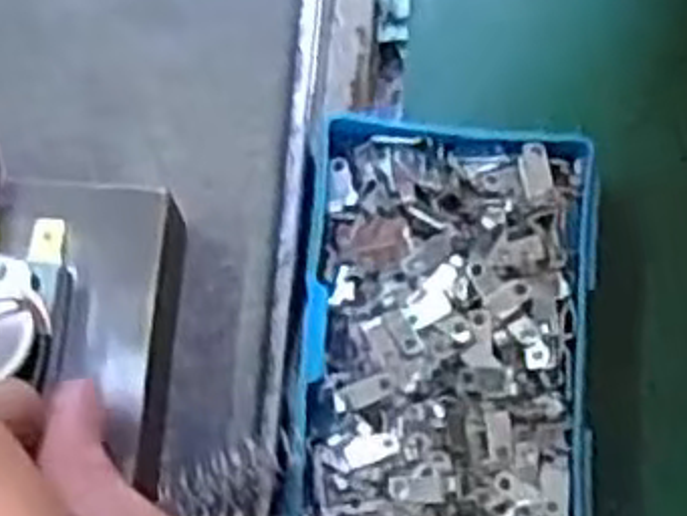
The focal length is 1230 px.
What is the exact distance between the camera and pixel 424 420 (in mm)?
302

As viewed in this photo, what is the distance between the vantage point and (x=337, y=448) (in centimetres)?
29.2

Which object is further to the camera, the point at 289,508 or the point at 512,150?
the point at 512,150

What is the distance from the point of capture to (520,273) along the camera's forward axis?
307 mm

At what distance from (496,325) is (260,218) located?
64 millimetres

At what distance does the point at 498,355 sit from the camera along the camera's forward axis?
305 mm

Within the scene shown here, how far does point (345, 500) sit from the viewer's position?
28.8cm

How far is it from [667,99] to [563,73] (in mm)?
30

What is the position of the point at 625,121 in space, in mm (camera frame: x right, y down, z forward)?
(80, -39, 349)

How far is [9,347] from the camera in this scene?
9.78 inches

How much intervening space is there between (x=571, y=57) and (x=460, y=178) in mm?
66

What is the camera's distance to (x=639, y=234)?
35.0 centimetres

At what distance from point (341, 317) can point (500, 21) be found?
4.22 inches

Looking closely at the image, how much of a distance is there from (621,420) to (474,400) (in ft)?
0.211

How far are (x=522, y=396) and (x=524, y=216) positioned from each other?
0.147 ft

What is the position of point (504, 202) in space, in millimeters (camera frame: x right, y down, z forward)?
(41, -14, 309)

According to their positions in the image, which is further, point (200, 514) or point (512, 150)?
point (512, 150)

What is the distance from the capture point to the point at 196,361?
0.954 ft

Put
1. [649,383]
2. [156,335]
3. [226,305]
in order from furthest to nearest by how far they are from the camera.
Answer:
[649,383]
[226,305]
[156,335]

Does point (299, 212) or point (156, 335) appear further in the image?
point (299, 212)

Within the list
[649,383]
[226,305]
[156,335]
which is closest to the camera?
[156,335]

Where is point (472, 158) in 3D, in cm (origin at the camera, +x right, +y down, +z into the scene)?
(3.3, -2.5, 31.3)

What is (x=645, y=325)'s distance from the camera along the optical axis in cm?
35.0
